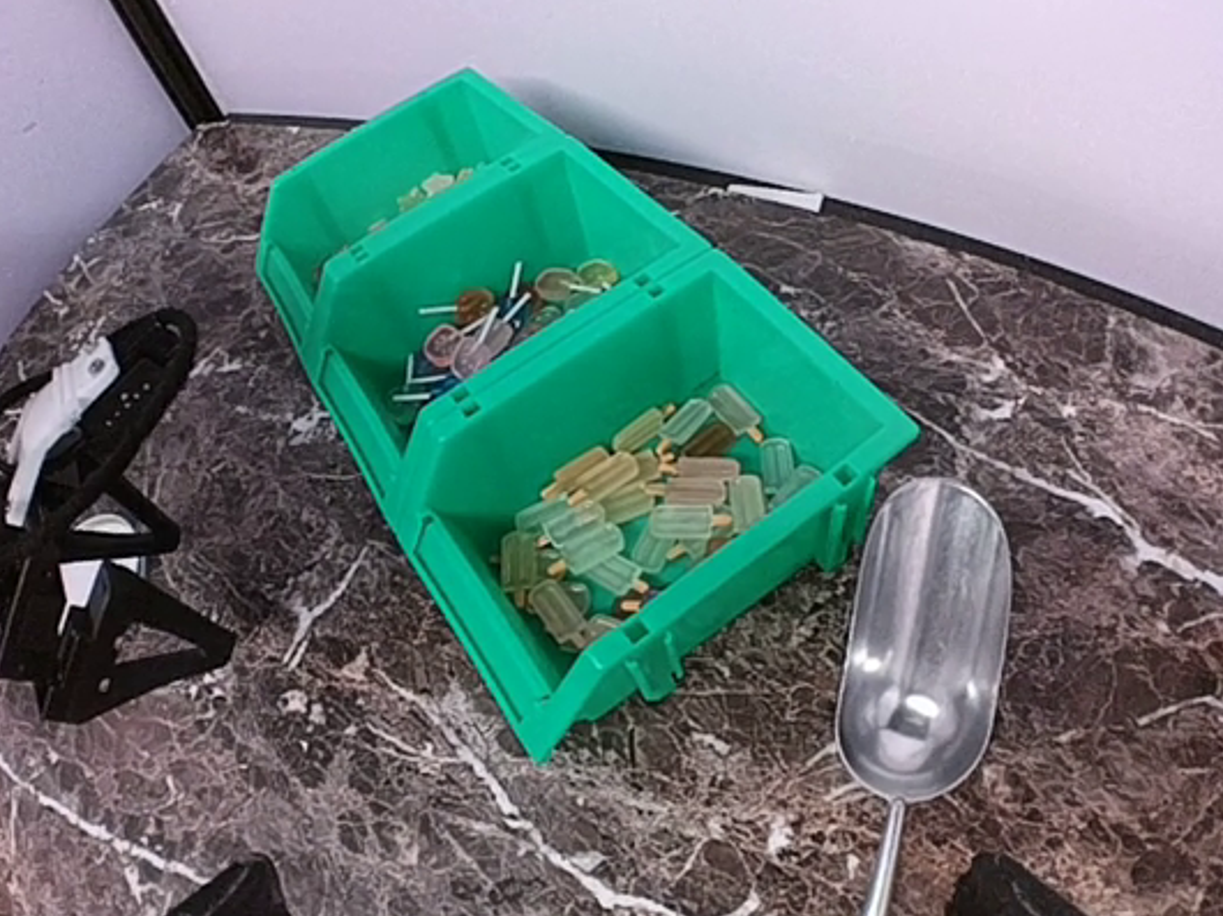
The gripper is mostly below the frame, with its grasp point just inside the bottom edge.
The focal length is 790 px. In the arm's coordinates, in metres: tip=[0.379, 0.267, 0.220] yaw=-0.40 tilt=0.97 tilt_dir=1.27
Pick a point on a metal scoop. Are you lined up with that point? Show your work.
Metal scoop: at (928, 628)
Where the gripper would land if it went straight down: (705, 914)
Offset right in the image ≈ 0.086 m
Offset up in the image ≈ 0.093 m
Image right, in the arm's axes = (cos(yaw), sin(yaw)) = (cos(-0.40), sin(-0.40)) = (0.921, -0.389)
Image up, in the arm's axes = (-sin(yaw), cos(yaw)) = (0.389, 0.921)
Move = offset right · image right + offset up · image up = 0.086 · (0.921, -0.389) + 0.093 · (0.389, 0.921) = (0.115, 0.052) m
Target = tip + move = (0.379, 0.267) + (0.115, 0.052) = (0.494, 0.319) m
Length of the move = √(0.115² + 0.052²) = 0.126 m
Lined up (within 0.02 m)? 0.126 ≥ 0.02, so no
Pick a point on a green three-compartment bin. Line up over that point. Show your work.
Green three-compartment bin: at (688, 324)
Where the gripper would land if it went straight down: (705, 914)
Offset right in the image ≈ 0.008 m, ignoring height (the point only appears left of the landing spot because of the viewpoint)
Offset up in the image ≈ 0.233 m
Image right, in the arm's axes = (cos(yaw), sin(yaw)) = (cos(-0.40), sin(-0.40)) = (0.921, -0.389)
Image up, in the arm's axes = (-sin(yaw), cos(yaw)) = (0.389, 0.921)
Move = offset right · image right + offset up · image up = 0.008 · (0.921, -0.389) + 0.233 · (0.389, 0.921) = (0.098, 0.211) m
Target = tip + move = (0.379, 0.267) + (0.098, 0.211) = (0.477, 0.478) m
Length of the move = √(0.098² + 0.211²) = 0.233 m
Already lined up (within 0.02 m)? 0.233 ≥ 0.02, so no
